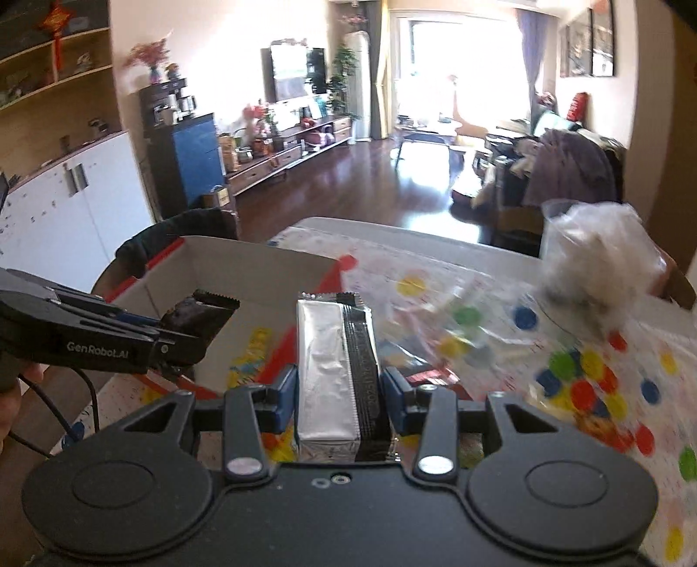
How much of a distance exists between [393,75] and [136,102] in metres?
3.737

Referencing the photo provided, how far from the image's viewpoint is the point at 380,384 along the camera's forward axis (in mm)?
134

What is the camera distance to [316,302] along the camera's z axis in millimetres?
176

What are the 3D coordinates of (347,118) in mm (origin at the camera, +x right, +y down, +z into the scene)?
(87, -2430, 3982)

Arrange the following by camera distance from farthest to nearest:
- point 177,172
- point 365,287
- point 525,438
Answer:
point 177,172
point 365,287
point 525,438

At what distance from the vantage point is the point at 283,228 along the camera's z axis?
2396 mm

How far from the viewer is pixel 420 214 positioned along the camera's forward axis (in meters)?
2.490

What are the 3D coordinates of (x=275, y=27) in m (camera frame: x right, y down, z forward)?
(-0.715, -2.935, 2.583)

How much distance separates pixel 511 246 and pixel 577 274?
1669 millimetres

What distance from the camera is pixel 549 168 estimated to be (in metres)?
1.423

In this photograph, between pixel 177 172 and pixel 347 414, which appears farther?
pixel 177 172

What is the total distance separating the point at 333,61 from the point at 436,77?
145.8cm

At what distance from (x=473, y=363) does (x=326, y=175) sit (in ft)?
10.839

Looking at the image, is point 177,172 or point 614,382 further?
point 177,172

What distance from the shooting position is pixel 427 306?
0.475 m

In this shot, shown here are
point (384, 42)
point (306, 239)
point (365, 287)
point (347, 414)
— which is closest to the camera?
point (347, 414)

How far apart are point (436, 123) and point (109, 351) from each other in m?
4.065

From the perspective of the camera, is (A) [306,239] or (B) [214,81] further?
(B) [214,81]

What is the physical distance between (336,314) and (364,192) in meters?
2.892

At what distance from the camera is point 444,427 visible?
0.072m

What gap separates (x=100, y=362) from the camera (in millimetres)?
117

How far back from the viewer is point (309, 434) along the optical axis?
0.111 metres

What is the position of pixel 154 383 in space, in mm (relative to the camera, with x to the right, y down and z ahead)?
(-229, 107, 342)
